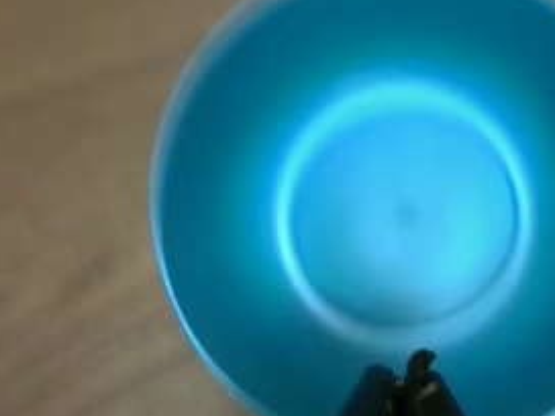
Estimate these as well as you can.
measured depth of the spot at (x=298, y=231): 0.274 m
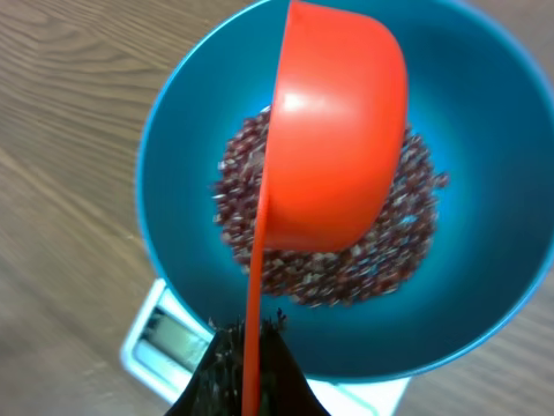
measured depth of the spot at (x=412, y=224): 0.194 m
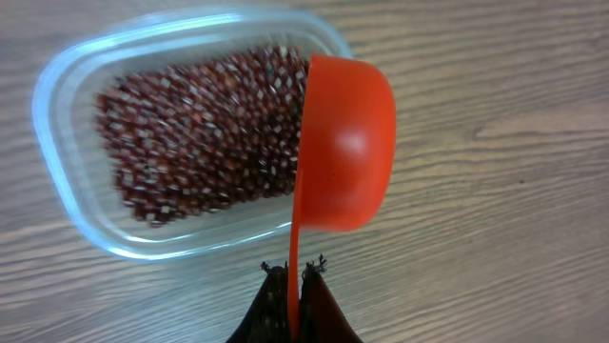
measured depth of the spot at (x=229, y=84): 0.190 m
